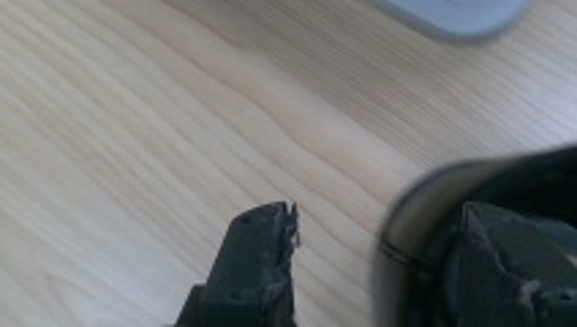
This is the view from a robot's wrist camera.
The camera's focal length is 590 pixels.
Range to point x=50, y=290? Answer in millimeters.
258 mm
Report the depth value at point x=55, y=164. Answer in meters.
0.263 m
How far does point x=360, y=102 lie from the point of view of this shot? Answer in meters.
0.225 m
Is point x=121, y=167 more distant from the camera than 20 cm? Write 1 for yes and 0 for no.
1
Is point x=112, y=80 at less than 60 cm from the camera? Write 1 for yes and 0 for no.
1
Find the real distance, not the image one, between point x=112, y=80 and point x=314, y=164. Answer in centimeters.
9.6 cm
